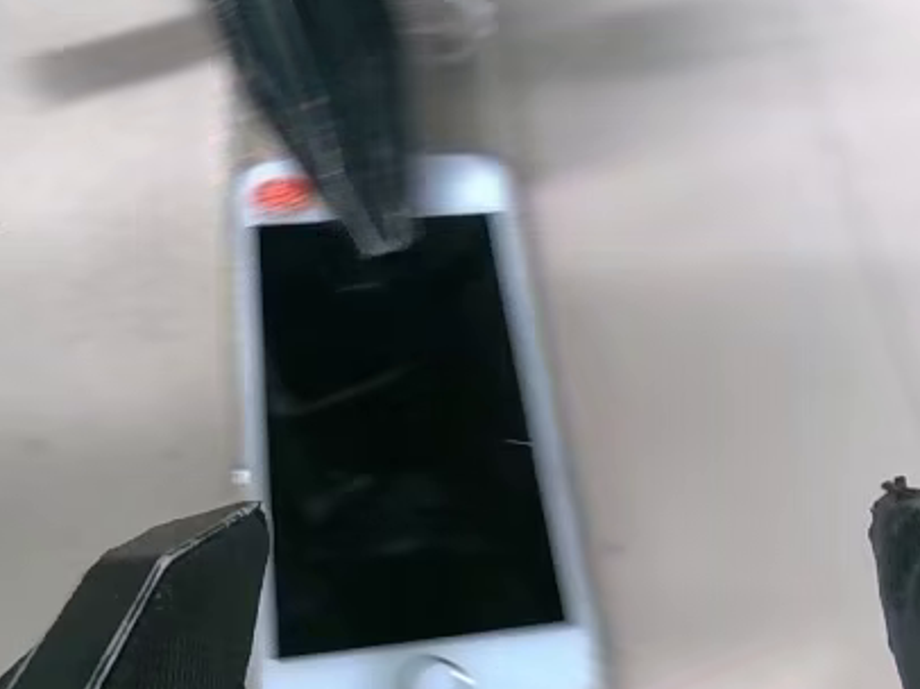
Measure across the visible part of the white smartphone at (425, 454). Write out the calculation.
Physical size ≈ 5.8 cm
Endpoints: (247, 462), (564, 448)
Apparent size = sqrt((564 - 247)^2 + (462 - 448)^2) = 317 px
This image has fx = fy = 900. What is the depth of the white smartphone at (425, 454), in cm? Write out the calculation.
Distance = focal length * physical size / apparent size = 900 * 5.8 / 317 = 16.5 cm
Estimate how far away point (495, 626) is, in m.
0.153
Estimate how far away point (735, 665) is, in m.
0.155
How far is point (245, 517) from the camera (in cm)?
9.5
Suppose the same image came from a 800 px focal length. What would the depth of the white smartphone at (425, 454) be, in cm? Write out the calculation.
Distance = focal length * physical size / apparent size = 800 * 5.8 / 317 = 14.6 cm
